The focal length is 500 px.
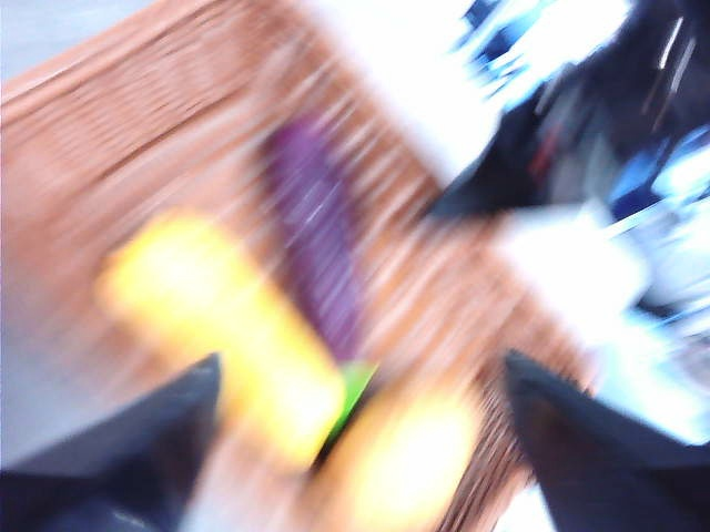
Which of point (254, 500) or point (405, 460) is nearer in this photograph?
point (254, 500)

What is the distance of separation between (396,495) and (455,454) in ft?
0.04

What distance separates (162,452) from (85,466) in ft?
0.05

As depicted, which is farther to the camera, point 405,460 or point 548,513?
point 405,460

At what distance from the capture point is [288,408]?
0.851 feet

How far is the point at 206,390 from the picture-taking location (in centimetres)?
10.3

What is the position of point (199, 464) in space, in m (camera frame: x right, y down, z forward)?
(-0.033, 0.040, 0.103)

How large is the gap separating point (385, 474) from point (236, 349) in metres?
0.17

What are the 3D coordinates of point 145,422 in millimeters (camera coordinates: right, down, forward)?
(-36, 26, 84)

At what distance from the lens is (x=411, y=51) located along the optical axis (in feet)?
1.64

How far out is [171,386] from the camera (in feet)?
0.33

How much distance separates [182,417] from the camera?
9.0 centimetres

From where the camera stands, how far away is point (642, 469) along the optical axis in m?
0.07

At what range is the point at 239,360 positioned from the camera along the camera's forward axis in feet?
0.83

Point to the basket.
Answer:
[123, 145]

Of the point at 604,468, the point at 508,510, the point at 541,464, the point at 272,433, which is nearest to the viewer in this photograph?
the point at 508,510

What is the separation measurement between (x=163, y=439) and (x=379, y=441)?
0.04 m

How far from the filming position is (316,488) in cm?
7.2
